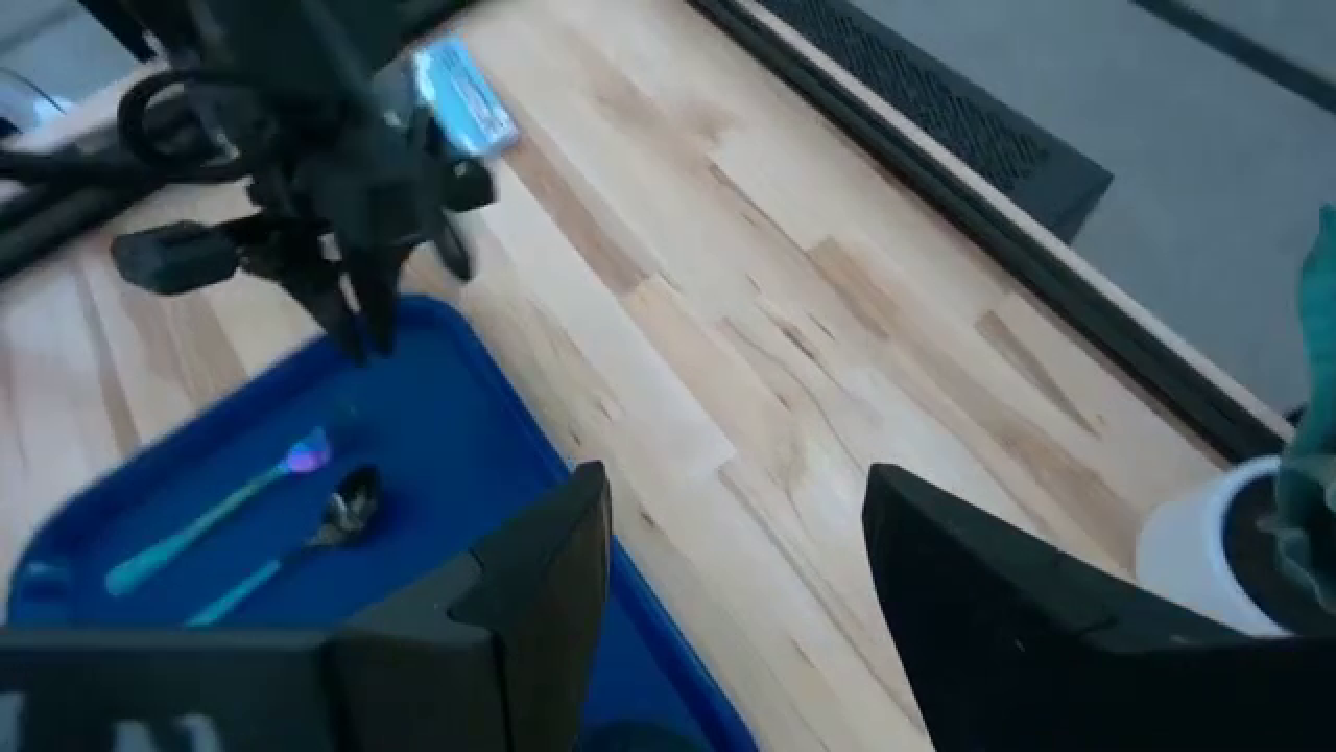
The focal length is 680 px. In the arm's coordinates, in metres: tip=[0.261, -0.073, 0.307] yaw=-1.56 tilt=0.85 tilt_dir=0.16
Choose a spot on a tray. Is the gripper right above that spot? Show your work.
Tray: at (451, 439)
Spot straight below the gripper: (788, 666)
Gap right in the picture ≈ -0.224 m
Gap up in the picture ≈ 0.149 m
Picture right, in the arm's axes = (cos(yaw), sin(yaw)) = (cos(-1.56), sin(-1.56)) = (0.011, -1.000)
Picture up, in the arm's axes = (-sin(yaw), cos(yaw)) = (1.000, 0.011)
Move = gap right × picture right + gap up × picture up = -0.224 × (0.011, -1.000) + 0.149 × (1.000, 0.011) = (0.147, 0.226) m
Target = tip + move = (0.261, -0.073) + (0.147, 0.226) = (0.408, 0.153) m
Distance to move = √(0.147² + 0.226²) = 0.270 m
Lined up (within 0.02 m)? 0.270 ≥ 0.02, so no
